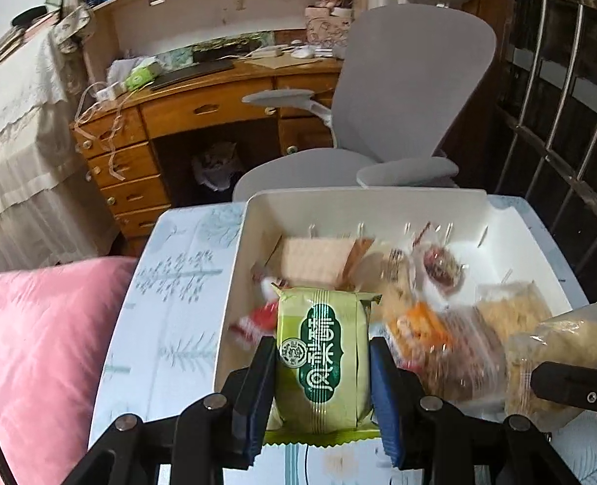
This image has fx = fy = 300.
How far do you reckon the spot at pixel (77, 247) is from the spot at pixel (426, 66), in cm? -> 154.6 cm
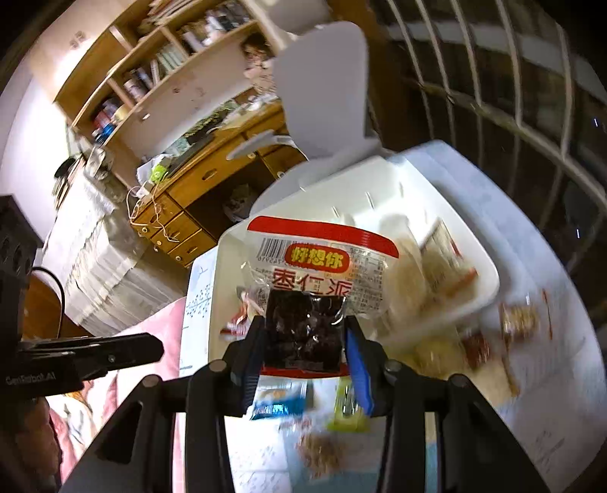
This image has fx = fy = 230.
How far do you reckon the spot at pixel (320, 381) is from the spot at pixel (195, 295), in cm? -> 34.1 cm
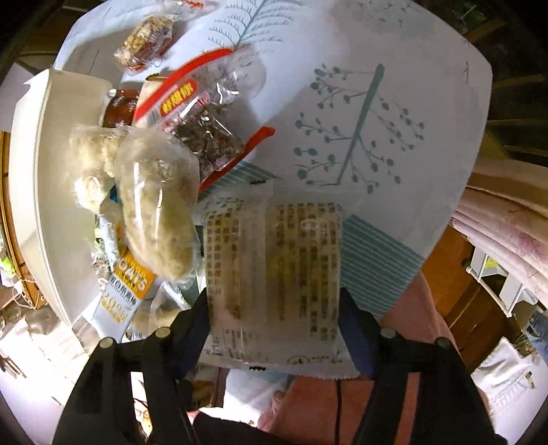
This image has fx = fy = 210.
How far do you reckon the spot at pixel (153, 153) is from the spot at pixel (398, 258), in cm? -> 18.2 cm
